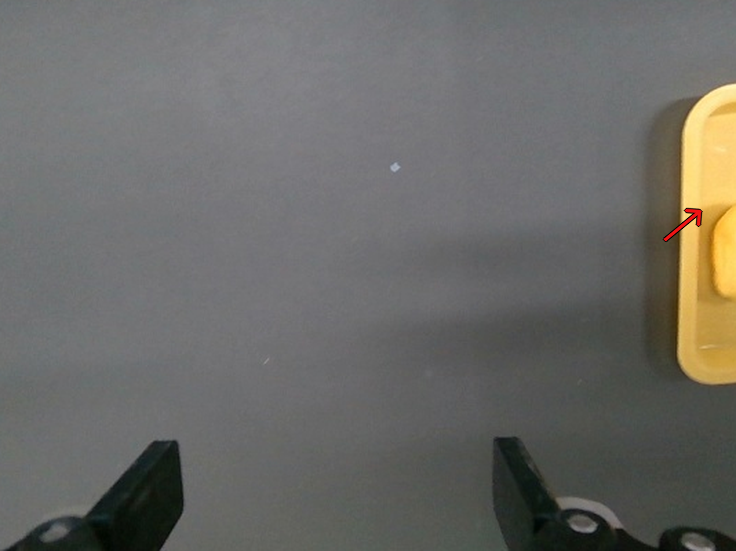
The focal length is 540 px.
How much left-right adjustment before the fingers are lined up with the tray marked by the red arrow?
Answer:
right 0.291 m
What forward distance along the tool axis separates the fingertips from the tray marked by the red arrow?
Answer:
0.300 m
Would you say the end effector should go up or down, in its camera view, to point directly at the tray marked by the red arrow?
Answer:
up
